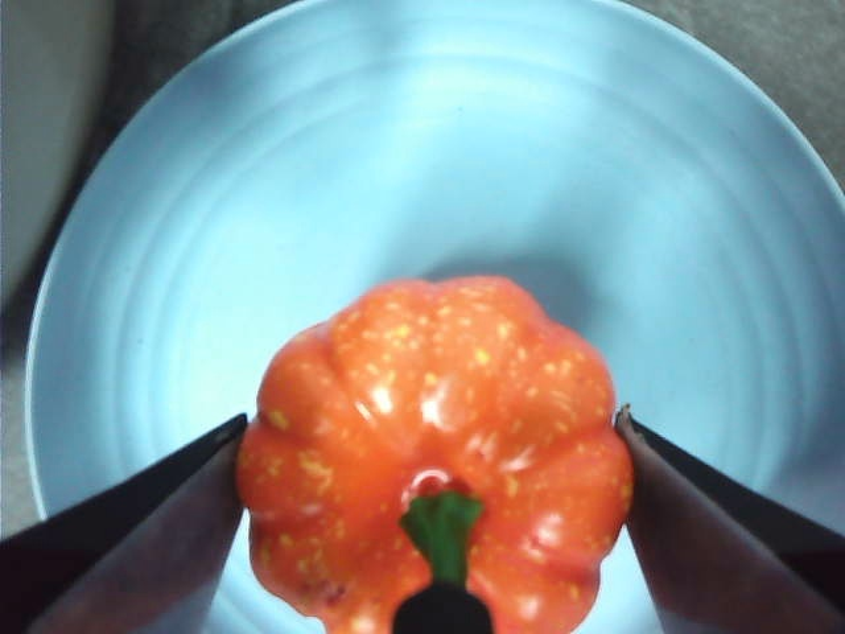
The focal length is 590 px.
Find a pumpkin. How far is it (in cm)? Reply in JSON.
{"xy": [436, 385], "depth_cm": 10.5}
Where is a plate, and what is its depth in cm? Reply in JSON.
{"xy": [436, 131], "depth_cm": 16.3}
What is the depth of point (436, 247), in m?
0.16
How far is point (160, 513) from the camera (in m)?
0.09
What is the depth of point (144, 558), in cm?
8.7
